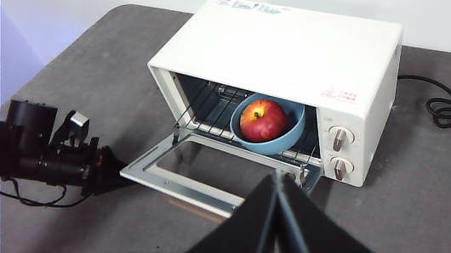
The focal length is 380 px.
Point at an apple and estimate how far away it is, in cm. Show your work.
Position in the image: (264, 119)
Edges: (240, 120), (288, 120)
Size in pixels = 288 − 240 = 48 px
Real size ≈ 7.4 cm
Distance = focal length × real size ÷ size in pixels = 380 × 7.4 ÷ 48 = 58.6 cm
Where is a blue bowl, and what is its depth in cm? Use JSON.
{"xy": [294, 109], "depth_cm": 60.9}
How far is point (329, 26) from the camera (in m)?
0.63
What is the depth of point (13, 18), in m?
1.49
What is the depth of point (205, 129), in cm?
71.1
